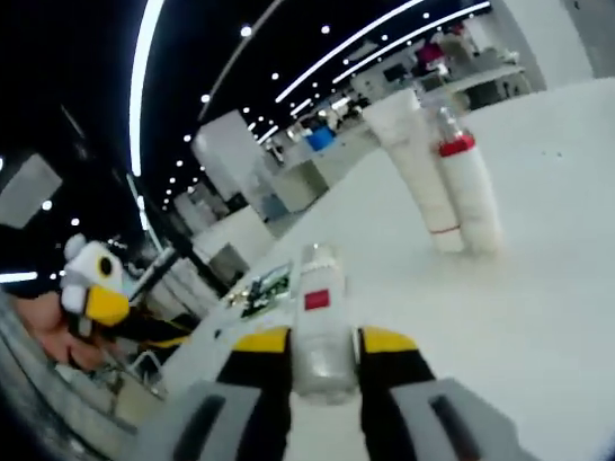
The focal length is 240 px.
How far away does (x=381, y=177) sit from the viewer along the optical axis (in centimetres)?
61.6

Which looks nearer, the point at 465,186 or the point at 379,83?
the point at 465,186

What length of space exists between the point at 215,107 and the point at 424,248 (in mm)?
5158

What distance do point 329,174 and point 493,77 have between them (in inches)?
91.79

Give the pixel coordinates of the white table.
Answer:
(552, 327)

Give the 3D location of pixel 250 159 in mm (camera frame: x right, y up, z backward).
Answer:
(-1198, 1462, -4659)

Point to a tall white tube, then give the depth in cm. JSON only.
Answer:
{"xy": [415, 175], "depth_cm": 20.6}

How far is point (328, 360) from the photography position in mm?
93

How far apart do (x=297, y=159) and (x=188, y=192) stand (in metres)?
3.335

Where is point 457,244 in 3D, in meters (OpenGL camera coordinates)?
(0.166, -0.016, -0.224)

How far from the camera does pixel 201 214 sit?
5304mm

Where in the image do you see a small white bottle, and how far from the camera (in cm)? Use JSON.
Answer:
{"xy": [317, 313], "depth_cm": 11.3}

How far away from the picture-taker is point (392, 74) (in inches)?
176.02

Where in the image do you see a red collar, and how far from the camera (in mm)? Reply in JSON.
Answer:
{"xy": [457, 147], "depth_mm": 159}

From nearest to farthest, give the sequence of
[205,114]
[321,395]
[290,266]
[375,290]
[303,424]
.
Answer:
[321,395], [303,424], [375,290], [290,266], [205,114]

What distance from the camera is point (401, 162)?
21.0cm

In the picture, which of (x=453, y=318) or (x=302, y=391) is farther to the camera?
(x=453, y=318)

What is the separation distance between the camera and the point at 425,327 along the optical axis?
0.185 m

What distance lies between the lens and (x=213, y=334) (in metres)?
0.429

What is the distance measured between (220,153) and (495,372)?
16.110 ft

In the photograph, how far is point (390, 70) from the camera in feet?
14.528
